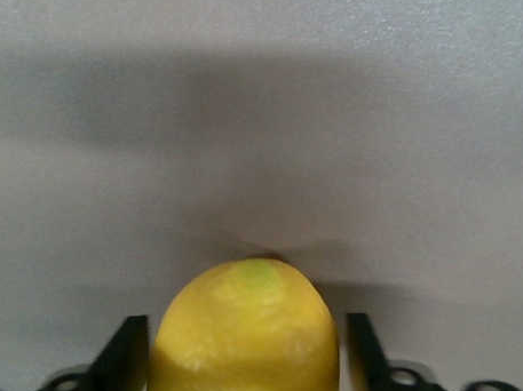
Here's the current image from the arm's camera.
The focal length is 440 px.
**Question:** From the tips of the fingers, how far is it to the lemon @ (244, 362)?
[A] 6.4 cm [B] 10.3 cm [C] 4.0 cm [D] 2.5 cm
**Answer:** [C]

